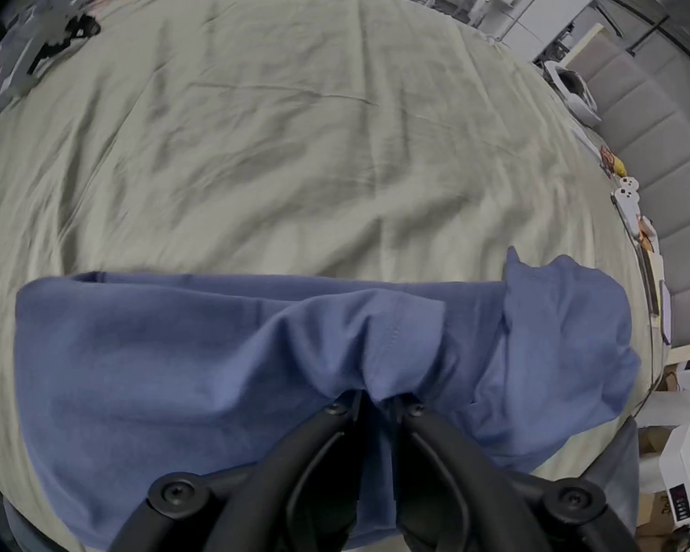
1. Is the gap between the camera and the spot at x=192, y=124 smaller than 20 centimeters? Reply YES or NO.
YES
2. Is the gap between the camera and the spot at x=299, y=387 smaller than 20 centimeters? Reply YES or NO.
YES
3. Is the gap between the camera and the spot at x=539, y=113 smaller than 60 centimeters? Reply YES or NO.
YES
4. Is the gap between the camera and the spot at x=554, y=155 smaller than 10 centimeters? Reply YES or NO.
NO
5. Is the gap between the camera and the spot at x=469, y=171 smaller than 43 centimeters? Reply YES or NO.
YES
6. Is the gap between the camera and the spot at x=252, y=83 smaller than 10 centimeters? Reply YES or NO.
NO
